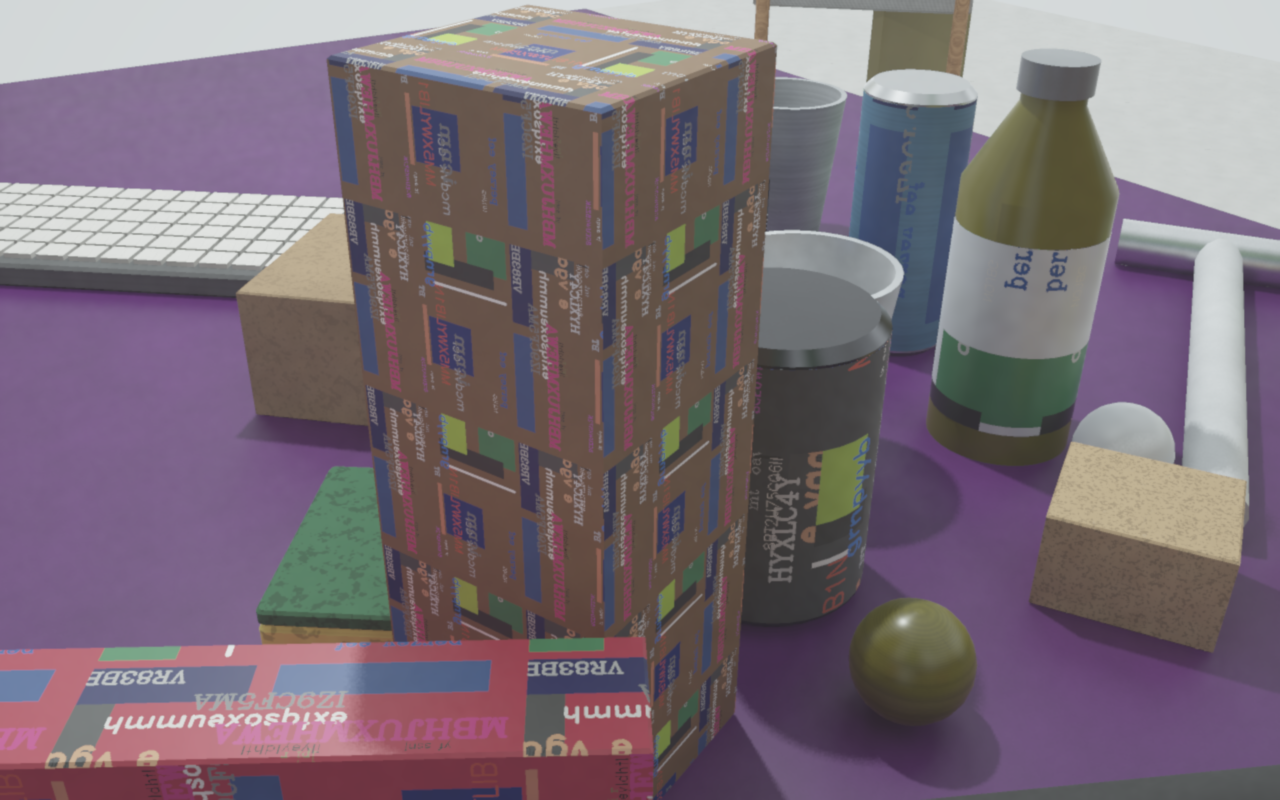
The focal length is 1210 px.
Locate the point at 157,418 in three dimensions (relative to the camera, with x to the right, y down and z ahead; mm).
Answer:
(-221, 8, 556)

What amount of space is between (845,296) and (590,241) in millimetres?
181

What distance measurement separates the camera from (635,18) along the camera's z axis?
17.645 feet

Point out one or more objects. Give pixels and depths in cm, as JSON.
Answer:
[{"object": "box", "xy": [1141, 545], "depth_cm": 41.4}]

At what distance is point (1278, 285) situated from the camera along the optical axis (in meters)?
0.690

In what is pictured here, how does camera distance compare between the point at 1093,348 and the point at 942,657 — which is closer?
the point at 942,657

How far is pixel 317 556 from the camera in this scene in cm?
40.1

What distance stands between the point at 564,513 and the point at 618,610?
3.1 cm

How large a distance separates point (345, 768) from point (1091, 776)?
23.6 centimetres

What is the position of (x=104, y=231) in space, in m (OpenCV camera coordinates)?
(-0.314, -0.099, 0.712)

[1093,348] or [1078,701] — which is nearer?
[1078,701]

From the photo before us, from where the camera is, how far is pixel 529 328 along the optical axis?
10.68 inches

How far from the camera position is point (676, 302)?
283mm

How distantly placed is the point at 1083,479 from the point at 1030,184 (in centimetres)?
11.7

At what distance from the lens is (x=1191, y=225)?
78.6 centimetres

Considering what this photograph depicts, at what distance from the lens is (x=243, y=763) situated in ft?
0.808

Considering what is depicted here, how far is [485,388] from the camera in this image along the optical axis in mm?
288

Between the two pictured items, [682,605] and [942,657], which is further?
[942,657]
